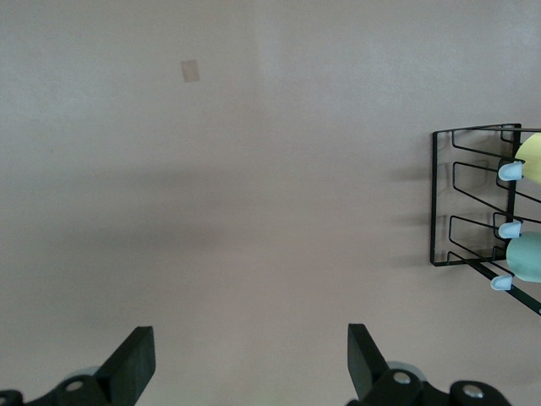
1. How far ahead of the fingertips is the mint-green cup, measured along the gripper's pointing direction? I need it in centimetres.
about 23.5 cm
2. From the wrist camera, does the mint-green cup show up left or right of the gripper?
right
